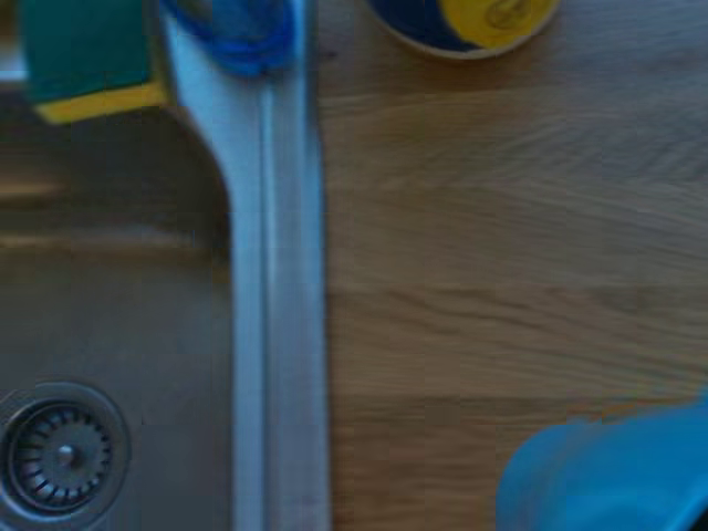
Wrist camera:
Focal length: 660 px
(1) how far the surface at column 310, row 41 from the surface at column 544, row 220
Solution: 15.3 cm
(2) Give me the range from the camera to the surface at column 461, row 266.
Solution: 32.0 cm
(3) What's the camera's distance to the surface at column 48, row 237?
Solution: 33.5 cm
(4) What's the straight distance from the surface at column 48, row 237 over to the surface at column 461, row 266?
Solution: 20.6 cm
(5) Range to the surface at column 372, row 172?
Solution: 33.3 cm
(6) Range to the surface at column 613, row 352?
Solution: 30.6 cm
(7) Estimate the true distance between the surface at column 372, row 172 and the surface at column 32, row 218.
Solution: 17.3 cm
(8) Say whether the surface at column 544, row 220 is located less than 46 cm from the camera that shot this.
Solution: yes
